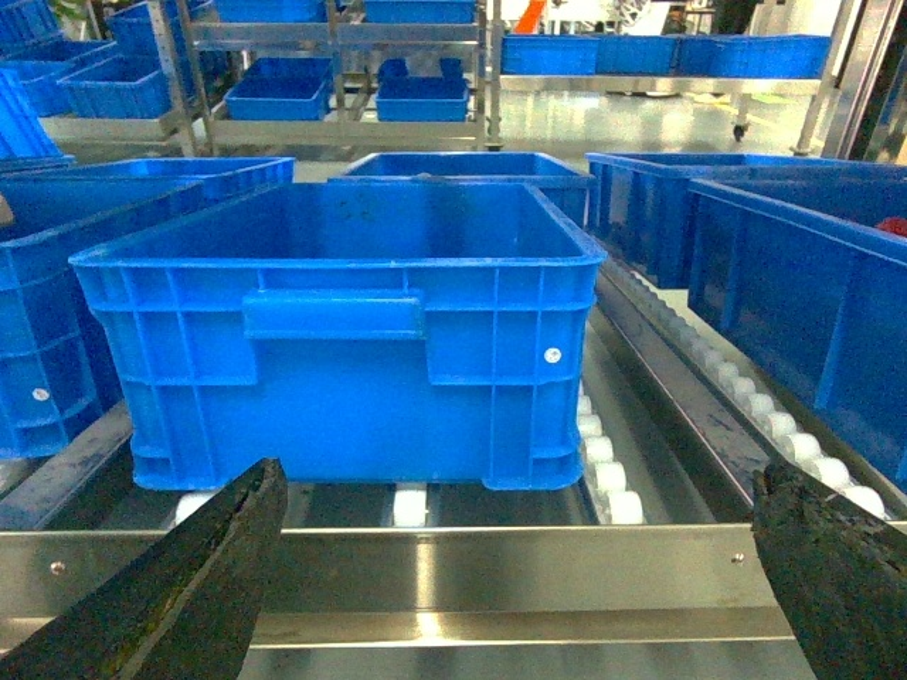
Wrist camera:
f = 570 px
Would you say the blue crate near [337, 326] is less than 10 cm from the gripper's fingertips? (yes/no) no
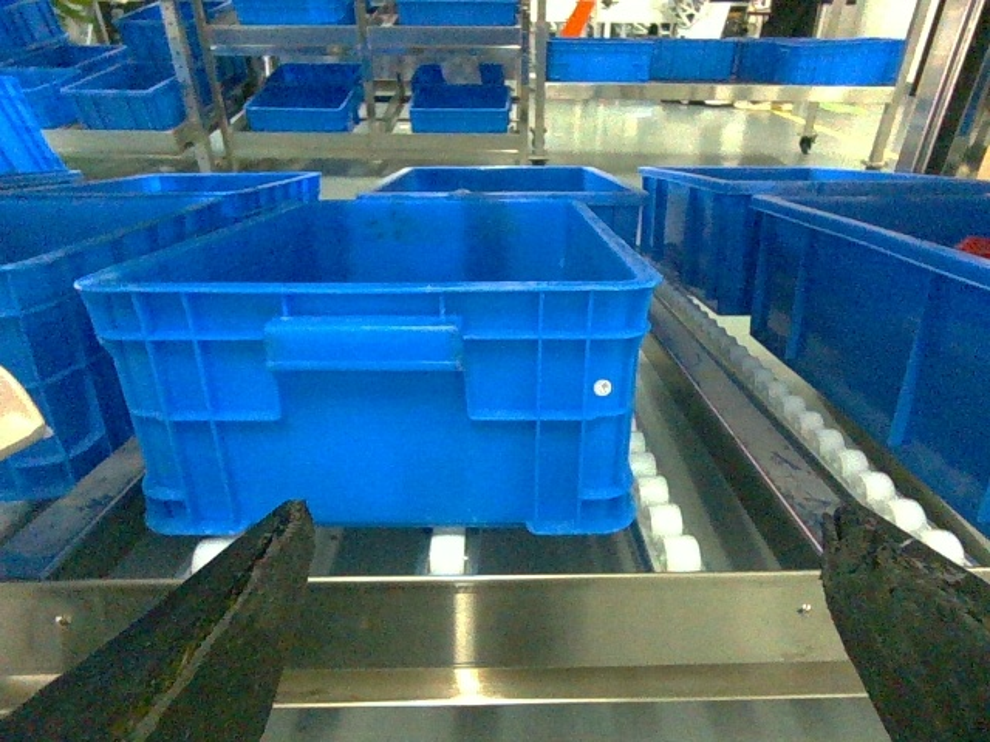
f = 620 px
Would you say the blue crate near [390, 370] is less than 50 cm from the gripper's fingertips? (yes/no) yes
